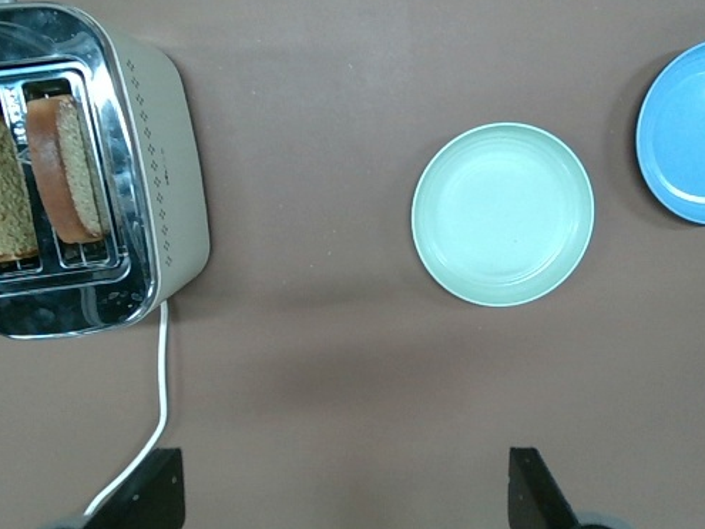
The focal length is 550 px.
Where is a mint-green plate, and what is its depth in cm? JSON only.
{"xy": [503, 200], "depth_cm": 60.9}
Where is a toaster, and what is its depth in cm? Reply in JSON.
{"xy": [0, 54], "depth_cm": 39.1}
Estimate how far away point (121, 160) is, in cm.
41.3
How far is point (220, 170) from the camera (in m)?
0.59
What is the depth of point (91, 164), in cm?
40.8
